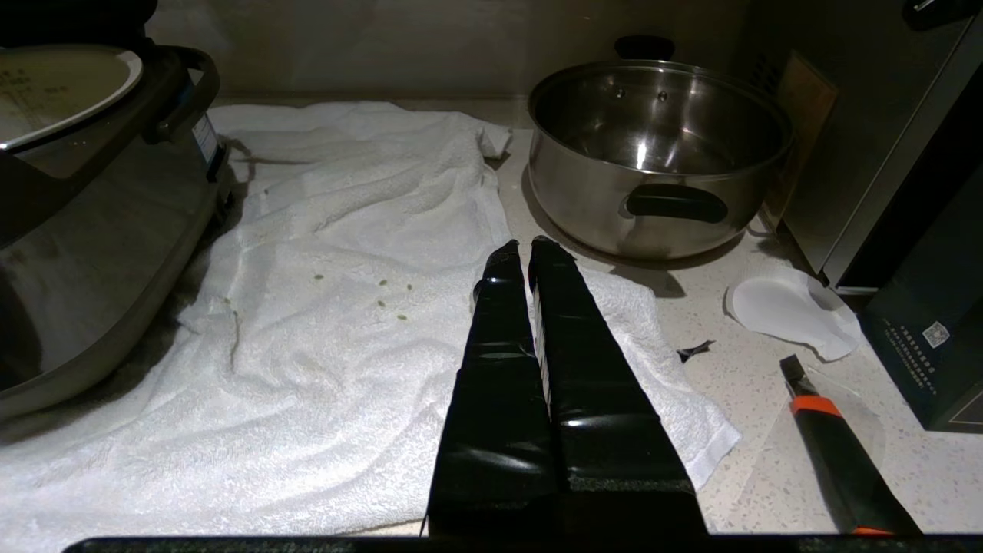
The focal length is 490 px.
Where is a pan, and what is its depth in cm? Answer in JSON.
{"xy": [660, 153], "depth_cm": 58.3}
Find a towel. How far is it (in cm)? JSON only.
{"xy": [346, 307], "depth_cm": 43.3}
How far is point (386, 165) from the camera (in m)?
0.57
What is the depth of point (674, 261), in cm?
49.3
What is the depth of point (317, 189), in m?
0.55
